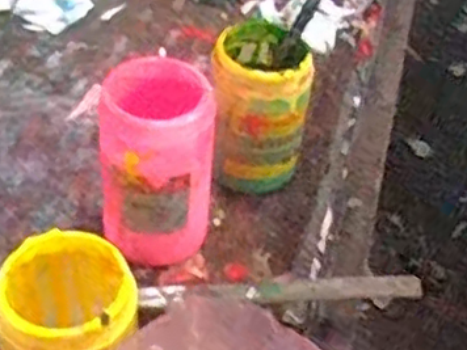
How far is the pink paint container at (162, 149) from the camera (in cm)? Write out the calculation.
Opposite edges: (156, 56), (156, 267)
Actual span ~ 18.5 cm
Span in the image = 267 - 56 = 211 px
Focal length ~ 820 px
Depth = focal length * actual span / span in the image = 820 * 18.5 / 211 = 71.9 cm
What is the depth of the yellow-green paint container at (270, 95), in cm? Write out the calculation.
Opposite edges: (257, 17), (264, 193)
Actual span ~ 17.1 cm
Span in the image = sqrt((264 - 257)**2 + (193 - 17)**2) = 176 px
Depth = focal length * actual span / span in the image = 820 * 17.1 / 176 = 79.7 cm
